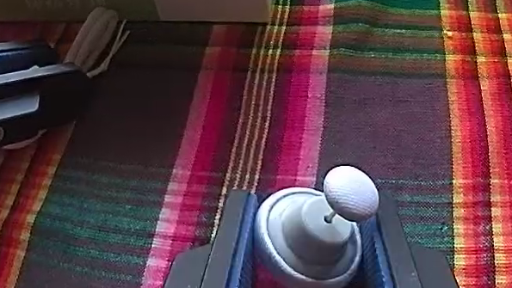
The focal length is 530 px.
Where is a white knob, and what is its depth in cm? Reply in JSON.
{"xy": [348, 189], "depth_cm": 10.1}
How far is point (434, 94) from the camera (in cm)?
15.2
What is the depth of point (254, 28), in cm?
17.1
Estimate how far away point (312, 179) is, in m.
0.137
